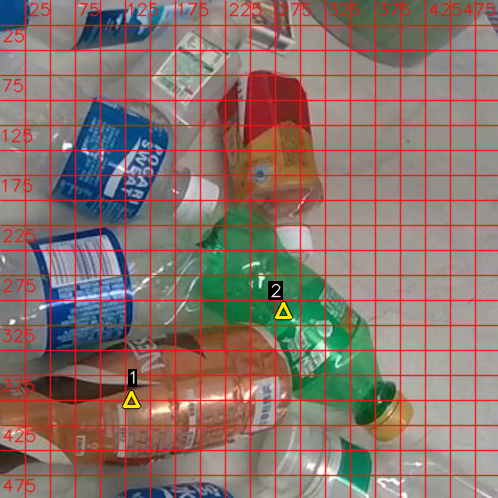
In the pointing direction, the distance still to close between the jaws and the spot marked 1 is 12.2 centimetres.
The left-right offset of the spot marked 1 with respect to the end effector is 4.3 centimetres to the left.
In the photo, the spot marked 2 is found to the right of the gripper.
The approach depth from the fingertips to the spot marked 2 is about 19.2 centimetres.
